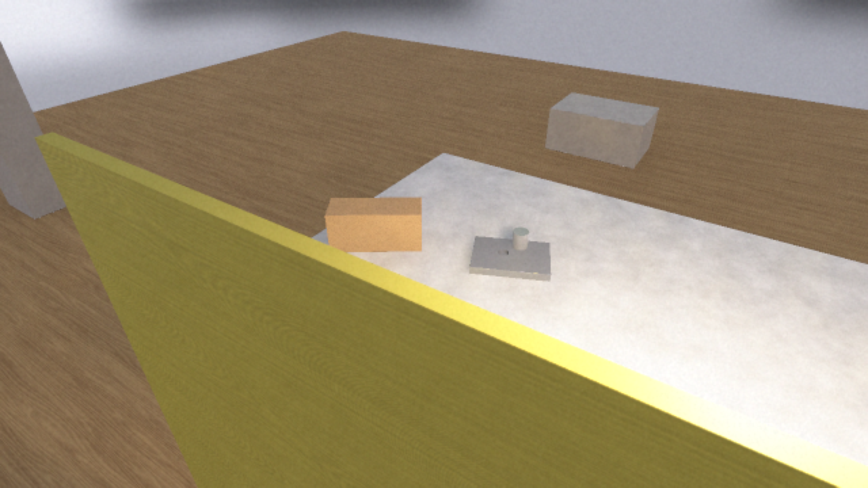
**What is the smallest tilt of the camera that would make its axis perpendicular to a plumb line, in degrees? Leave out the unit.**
34

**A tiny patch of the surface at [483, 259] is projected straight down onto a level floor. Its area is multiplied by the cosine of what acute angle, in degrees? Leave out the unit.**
0

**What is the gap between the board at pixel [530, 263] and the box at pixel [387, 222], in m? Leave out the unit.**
0.10

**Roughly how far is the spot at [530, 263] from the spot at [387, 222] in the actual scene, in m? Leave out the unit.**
0.28

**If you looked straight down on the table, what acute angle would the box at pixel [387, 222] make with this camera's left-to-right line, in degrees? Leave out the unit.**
1

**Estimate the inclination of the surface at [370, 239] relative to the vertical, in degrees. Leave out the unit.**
0

